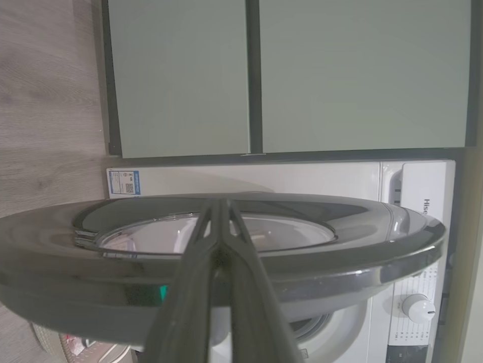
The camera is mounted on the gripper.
**With the camera held level facing north, which way from centre lies the white dial, west or east? Return JSON.**
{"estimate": "east"}

**Rotating the image by a half turn, which half holds the white dial, left or right? Return JSON.**
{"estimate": "left"}

